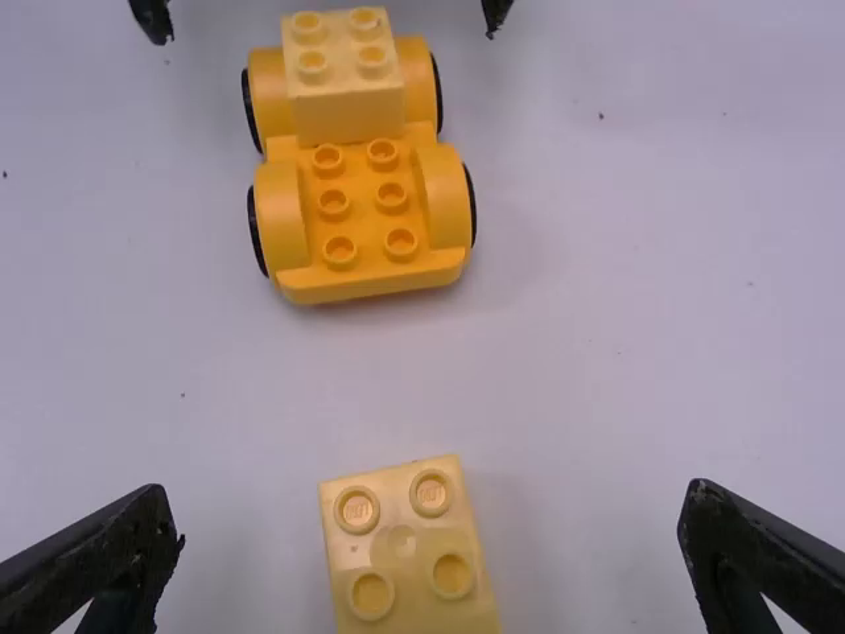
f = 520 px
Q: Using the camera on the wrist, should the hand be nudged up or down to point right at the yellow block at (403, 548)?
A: Down.
